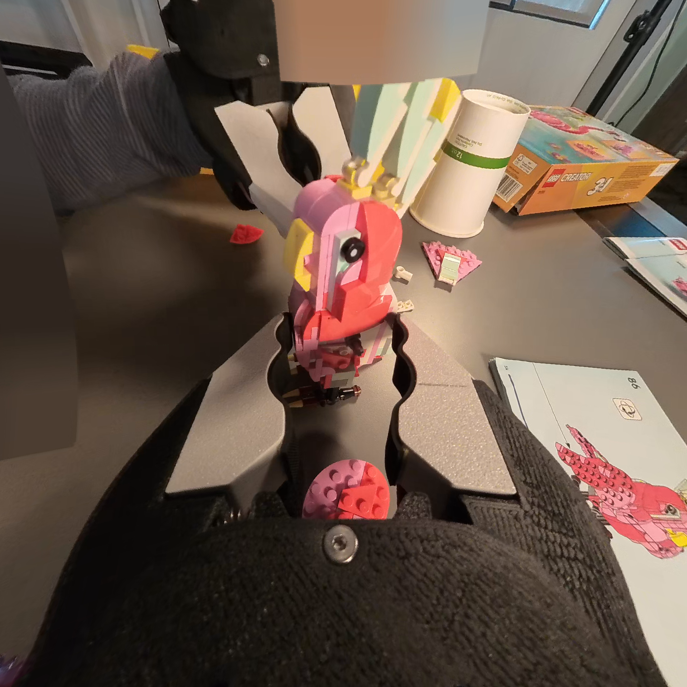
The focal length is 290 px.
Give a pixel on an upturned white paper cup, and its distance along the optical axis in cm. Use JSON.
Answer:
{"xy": [473, 164], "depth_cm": 26.9}

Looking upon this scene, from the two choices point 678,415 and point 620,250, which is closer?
point 678,415

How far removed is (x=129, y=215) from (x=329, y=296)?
0.273 meters

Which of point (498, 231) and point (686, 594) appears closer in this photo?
point (686, 594)

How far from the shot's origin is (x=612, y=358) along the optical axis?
0.242 meters

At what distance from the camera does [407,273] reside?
10.31 inches

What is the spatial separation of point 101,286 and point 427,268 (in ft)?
0.896

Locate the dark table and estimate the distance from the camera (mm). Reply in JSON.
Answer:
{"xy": [520, 297], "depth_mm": 273}

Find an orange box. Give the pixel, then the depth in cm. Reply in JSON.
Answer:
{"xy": [594, 166], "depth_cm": 34.1}

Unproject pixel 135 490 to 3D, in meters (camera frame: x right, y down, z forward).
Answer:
(-0.045, 0.032, 0.062)

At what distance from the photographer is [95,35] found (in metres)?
1.787

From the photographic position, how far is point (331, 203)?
84 mm

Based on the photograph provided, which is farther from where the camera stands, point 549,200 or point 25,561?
point 549,200

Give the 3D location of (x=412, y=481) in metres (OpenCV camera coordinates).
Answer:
(0.017, 0.034, 0.071)

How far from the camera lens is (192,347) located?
0.196 meters

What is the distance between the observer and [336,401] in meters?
0.183

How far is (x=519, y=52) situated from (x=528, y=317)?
332.7 cm

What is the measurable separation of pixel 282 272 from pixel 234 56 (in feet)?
0.441

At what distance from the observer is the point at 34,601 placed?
0.118 metres

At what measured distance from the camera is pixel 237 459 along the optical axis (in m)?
0.069
